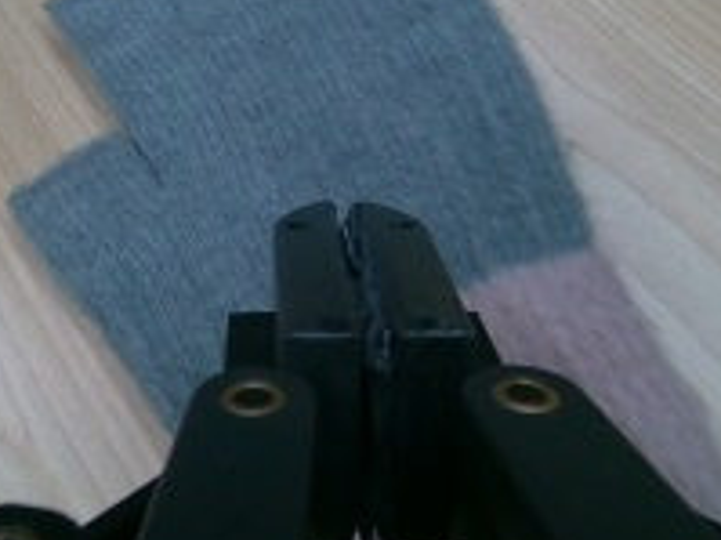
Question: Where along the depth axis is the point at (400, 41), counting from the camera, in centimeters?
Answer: ~17 cm.

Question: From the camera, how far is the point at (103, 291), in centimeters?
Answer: ~15 cm.

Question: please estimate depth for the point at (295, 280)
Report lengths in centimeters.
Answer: ~9 cm.

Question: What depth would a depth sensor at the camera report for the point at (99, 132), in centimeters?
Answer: ~17 cm.

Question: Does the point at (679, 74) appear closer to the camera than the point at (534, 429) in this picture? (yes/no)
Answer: No.

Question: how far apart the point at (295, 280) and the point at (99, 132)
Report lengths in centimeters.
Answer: ~10 cm.

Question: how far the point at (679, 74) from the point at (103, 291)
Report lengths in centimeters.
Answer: ~13 cm.

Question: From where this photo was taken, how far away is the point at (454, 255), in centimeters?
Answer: ~15 cm.

